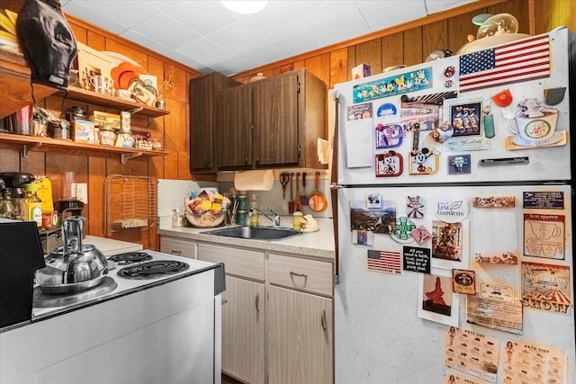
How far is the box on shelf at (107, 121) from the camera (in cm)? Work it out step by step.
Endpoints: (91, 118), (120, 123)
True size ≈ 19.8 cm
Apparent size = √((120 - 91)² + (123 - 118)²) = 29 px
Focal length ≈ 300 px
Depth = focal length · true size / apparent size = 300 · 19.8 / 29 = 204.8 cm
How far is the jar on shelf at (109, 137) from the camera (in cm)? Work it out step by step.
Endpoints: (107, 126), (107, 145)
True size ≈ 12.3 cm
Apparent size = 145 - 126 = 19 px
Depth = focal length · true size / apparent size = 300 · 12.3 / 19 = 194.2 cm
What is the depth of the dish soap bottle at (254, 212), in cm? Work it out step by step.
Endpoints: (254, 194), (254, 227)
True size ≈ 27.5 cm
Apparent size = 227 - 194 = 33 px
Depth = focal length · true size / apparent size = 300 · 27.5 / 33 = 250.0 cm
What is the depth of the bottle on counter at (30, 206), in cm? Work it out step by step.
Endpoints: (34, 180), (41, 227)
True size ≈ 24.5 cm
Apparent size = √((41 - 34)² + (227 - 180)²) = 48 px
Depth = focal length · true size / apparent size = 300 · 24.5 / 48 = 153.1 cm
